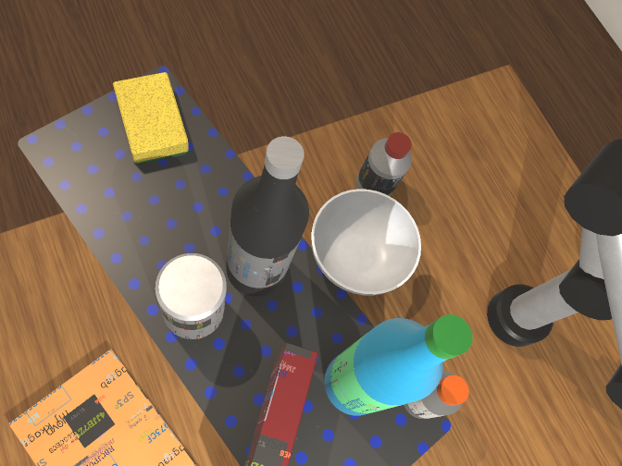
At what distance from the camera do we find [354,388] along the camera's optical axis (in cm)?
57.6

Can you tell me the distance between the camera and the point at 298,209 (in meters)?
0.535

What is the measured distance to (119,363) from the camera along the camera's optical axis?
65.4cm

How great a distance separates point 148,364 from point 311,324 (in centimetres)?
20.1

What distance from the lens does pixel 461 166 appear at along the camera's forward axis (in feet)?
2.753

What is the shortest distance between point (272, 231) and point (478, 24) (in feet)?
5.662

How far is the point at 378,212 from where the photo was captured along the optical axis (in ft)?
2.496

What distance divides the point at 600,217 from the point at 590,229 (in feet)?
0.067

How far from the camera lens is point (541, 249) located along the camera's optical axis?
81.2 cm

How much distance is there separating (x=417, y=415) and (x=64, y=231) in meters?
0.484

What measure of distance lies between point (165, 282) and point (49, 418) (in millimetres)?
204

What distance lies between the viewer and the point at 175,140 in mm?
742

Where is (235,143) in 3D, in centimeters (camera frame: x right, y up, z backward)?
(-22.0, 26.0, -167.3)

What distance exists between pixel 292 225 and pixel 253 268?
10.1 cm

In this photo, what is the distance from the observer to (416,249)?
0.724 m

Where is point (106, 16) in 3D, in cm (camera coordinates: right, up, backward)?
(-62.9, 66.9, -175.8)

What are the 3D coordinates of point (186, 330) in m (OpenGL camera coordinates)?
(-0.138, -0.108, -0.636)

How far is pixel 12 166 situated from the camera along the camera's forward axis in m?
1.536
